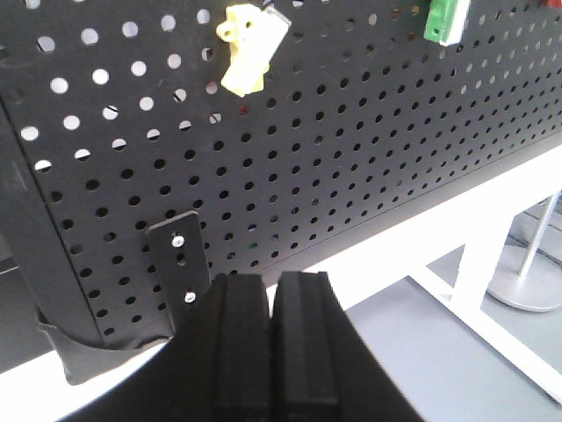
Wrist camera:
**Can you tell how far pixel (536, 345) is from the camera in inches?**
It's roughly 48.2 in from the lens.

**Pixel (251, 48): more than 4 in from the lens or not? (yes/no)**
yes

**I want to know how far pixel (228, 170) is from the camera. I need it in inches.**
It's roughly 9.3 in from the lens.

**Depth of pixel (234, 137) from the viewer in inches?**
Pixel (234, 137) sits about 8.9 in away.

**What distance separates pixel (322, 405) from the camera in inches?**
Maybe 2.6 in.

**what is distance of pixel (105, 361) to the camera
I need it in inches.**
10.1 in.

